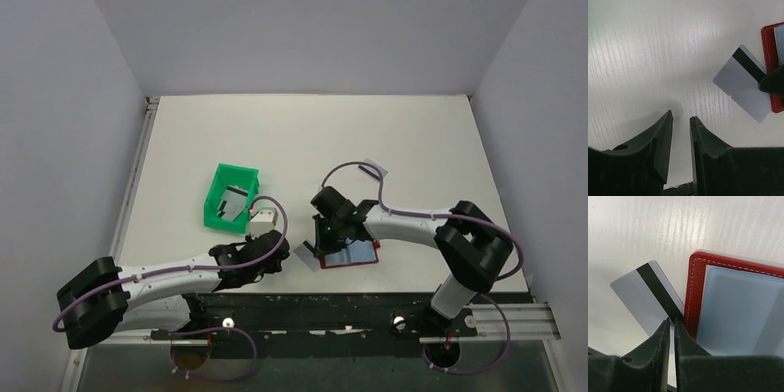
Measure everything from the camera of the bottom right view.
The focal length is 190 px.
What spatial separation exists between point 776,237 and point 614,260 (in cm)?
10.9

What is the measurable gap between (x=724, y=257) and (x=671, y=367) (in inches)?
5.17

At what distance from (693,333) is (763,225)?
87 millimetres

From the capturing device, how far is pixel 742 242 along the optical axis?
103 mm

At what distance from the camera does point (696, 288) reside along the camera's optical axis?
4.81 inches

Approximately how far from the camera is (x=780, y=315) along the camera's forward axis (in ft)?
0.326

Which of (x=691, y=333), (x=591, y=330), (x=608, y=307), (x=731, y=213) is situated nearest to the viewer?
(x=731, y=213)

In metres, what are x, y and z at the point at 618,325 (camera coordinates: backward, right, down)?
(-0.182, -0.068, 0.031)

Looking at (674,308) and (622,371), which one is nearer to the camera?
(622,371)

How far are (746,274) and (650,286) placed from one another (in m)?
0.071

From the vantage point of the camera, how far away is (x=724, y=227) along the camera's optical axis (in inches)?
4.02

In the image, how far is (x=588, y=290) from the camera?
0.556 ft

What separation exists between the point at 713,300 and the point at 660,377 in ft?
0.177

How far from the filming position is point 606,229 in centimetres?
12.8

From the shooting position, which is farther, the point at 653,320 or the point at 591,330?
the point at 591,330

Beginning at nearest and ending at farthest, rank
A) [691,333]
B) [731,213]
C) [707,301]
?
[731,213] → [707,301] → [691,333]

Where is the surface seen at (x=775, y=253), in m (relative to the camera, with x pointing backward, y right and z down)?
(-0.100, 0.047, -0.021)

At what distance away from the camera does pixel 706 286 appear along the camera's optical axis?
0.379 feet

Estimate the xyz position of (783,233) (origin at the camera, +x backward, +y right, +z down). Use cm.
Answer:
(-9.4, 4.8, -3.0)

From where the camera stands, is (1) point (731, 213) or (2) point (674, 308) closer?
(1) point (731, 213)

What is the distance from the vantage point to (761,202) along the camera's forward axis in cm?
9.1

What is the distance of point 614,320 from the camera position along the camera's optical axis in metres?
0.180

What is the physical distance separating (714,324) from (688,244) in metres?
0.054
